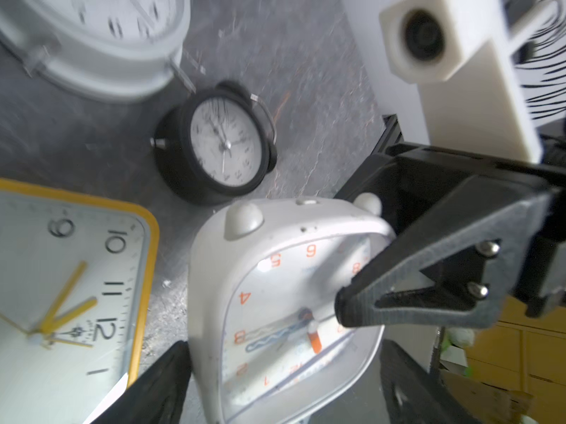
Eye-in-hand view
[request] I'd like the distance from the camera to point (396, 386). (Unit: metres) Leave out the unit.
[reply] 0.079
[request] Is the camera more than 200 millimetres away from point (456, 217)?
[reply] No.
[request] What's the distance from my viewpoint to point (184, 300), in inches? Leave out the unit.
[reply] 8.1
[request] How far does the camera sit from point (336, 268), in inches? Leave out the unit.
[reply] 4.1
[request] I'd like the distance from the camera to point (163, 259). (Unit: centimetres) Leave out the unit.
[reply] 19.6
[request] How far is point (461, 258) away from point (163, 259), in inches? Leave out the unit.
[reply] 7.9
